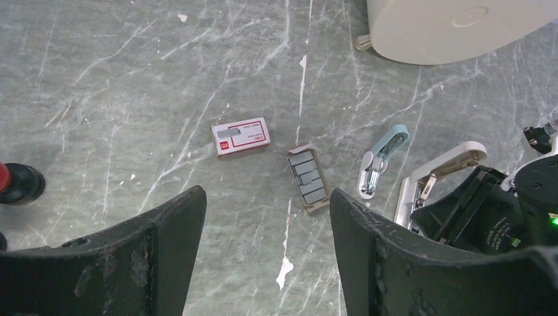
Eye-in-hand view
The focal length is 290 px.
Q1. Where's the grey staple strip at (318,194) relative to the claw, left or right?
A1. right

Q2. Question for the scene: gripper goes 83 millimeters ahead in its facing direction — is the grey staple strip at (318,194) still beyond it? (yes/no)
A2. yes

